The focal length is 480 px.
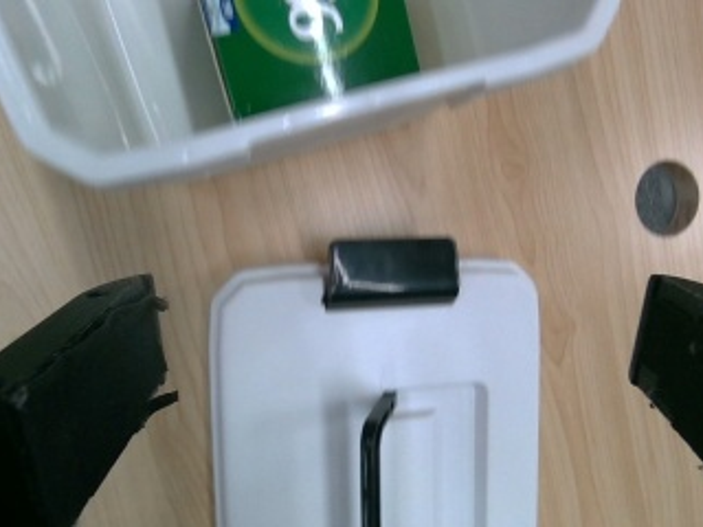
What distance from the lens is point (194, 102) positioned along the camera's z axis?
0.24 meters

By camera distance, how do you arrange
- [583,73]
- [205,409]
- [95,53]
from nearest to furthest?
1. [95,53]
2. [205,409]
3. [583,73]

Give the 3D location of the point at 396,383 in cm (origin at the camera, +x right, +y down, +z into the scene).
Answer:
(2.3, 6.2, 24.8)

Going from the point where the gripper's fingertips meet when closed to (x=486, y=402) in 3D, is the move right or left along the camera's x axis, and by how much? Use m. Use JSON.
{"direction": "right", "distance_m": 0.064}

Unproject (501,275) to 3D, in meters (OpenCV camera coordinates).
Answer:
(0.081, 0.006, 0.256)

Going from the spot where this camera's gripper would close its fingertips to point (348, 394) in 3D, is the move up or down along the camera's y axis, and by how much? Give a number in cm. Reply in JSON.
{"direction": "down", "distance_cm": 6.0}

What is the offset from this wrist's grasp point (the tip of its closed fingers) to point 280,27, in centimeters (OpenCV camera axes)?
(-3.7, -9.5, 6.6)

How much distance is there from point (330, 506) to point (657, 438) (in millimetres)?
228

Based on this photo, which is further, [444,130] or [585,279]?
[585,279]

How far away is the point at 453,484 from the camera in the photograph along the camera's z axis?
0.865 ft

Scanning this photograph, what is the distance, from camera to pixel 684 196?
308mm

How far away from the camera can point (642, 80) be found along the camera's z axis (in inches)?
11.58

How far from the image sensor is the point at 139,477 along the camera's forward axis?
0.826 feet

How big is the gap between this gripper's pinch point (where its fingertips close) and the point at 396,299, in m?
0.12

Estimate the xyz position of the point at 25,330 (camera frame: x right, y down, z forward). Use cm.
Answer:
(-16.1, 3.3, 23.6)

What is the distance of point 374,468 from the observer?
0.713 ft

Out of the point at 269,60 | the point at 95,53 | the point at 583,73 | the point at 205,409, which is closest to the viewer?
the point at 269,60

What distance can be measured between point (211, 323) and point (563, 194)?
217 mm

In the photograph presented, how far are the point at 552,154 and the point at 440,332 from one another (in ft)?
0.43

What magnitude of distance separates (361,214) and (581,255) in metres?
0.14

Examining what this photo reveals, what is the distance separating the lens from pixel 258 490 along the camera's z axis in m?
0.24

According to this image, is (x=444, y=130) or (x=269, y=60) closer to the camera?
(x=269, y=60)

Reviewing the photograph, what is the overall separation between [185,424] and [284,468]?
59 millimetres

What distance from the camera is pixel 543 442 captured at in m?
0.30

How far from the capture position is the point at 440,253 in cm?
23.9

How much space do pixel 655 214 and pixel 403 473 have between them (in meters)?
0.23

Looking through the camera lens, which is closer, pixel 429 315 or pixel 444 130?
pixel 429 315
